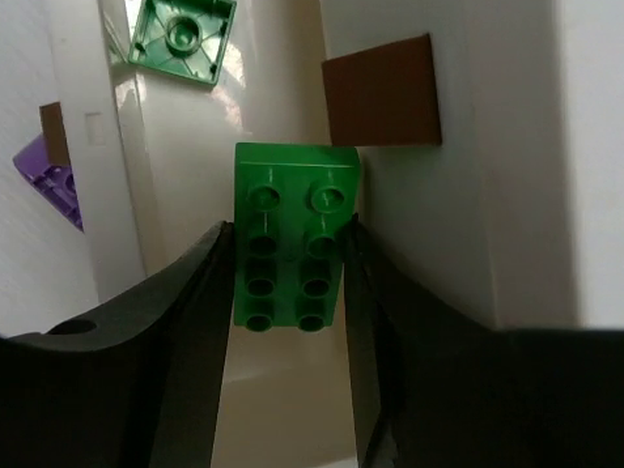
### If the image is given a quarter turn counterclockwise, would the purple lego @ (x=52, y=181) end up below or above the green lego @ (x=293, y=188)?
Below.

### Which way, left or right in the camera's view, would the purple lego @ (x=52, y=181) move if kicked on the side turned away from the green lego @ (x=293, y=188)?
Right.

